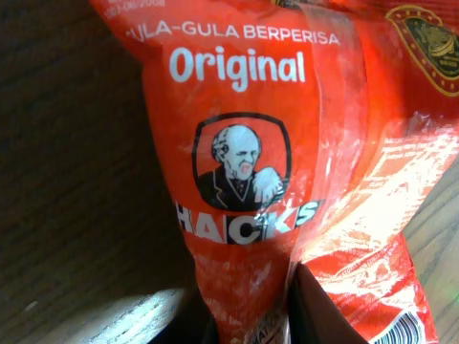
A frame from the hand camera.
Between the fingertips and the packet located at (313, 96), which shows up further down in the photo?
The fingertips are further down in the photo.
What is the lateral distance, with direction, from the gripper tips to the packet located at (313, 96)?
That's 1.4 cm to the right.
